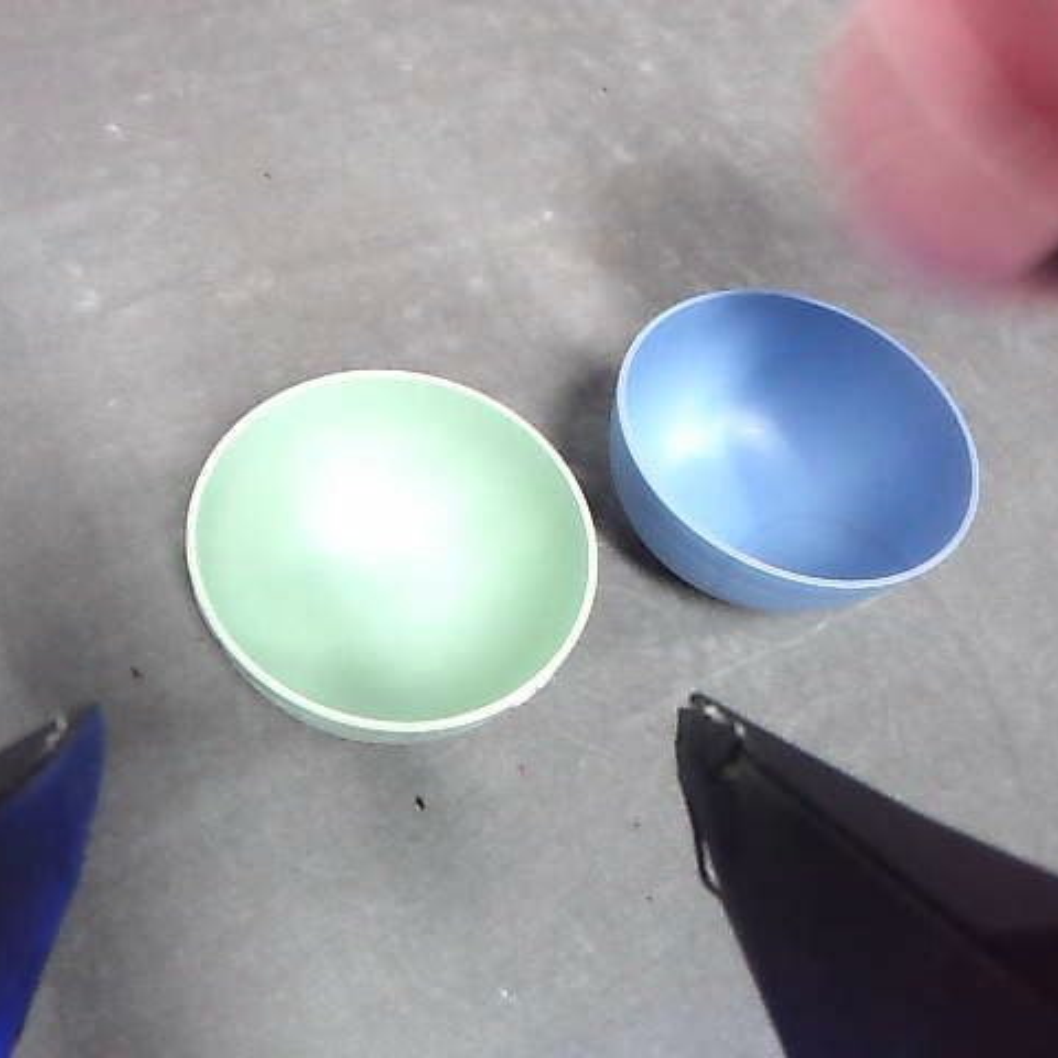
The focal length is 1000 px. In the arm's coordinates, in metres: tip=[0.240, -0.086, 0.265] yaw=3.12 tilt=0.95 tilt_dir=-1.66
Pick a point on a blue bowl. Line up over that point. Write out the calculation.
Blue bowl: pixel (799, 455)
Where the gripper would land: (333, 1022)
Offset right in the image: about 0.211 m
Offset up in the image: about 0.237 m
Image right, in the arm's axes = (cos(yaw), sin(yaw)) = (cos(3.12), sin(3.12)) = (-1.000, 0.022)
Image up, in the arm's axes = (-sin(yaw), cos(yaw)) = (-0.022, -1.000)
Move = offset right * image right + offset up * image up = 0.211 * (-1.000, 0.022) + 0.237 * (-0.022, -1.000) = (-0.216, -0.232) m
New position = tip + move = (0.240, -0.086) + (-0.216, -0.232) = (0.024, -0.318) m
Length of the move = sqrt((-0.216)^2 + (-0.232)^2) = 0.317 m
Lined up to begin with (within 0.02 m)? 0.317 >= 0.02, so no
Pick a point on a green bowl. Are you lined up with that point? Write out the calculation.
Green bowl: pixel (391, 552)
Where the gripper would land: (333, 1022)
Offset right in the image: about 0.020 m
Offset up in the image: about 0.180 m
Image right, in the arm's axes = (cos(yaw), sin(yaw)) = (cos(3.12), sin(3.12)) = (-1.000, 0.022)
Image up, in the arm's axes = (-sin(yaw), cos(yaw)) = (-0.022, -1.000)
Move = offset right * image right + offset up * image up = 0.020 * (-1.000, 0.022) + 0.180 * (-0.022, -1.000) = (-0.024, -0.180) m
New position = tip + move = (0.240, -0.086) + (-0.024, -0.180) = (0.216, -0.266) m
Length of the move = sqrt((-0.024)^2 + (-0.180)^2) = 0.182 m
Lined up (within 0.02 m)? 0.182 >= 0.02, so no
